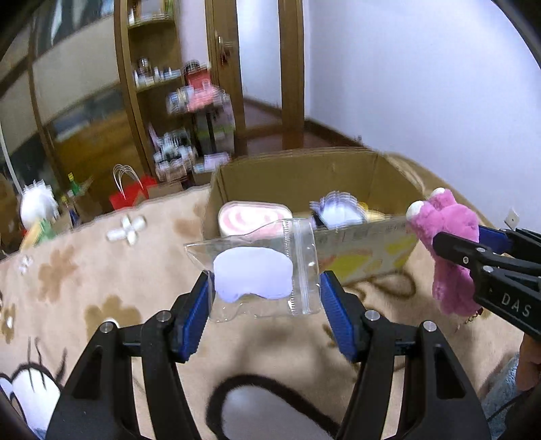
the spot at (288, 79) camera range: 170 centimetres
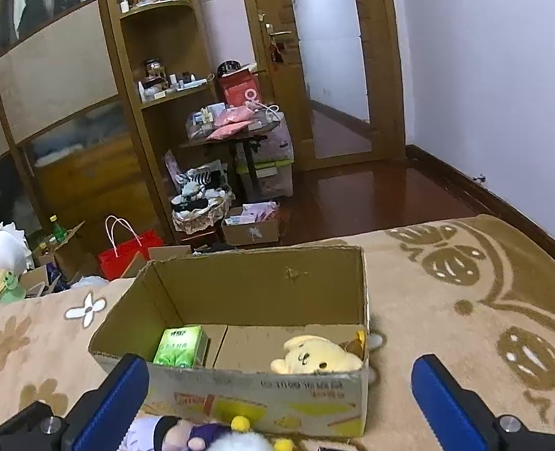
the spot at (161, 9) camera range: 107 centimetres
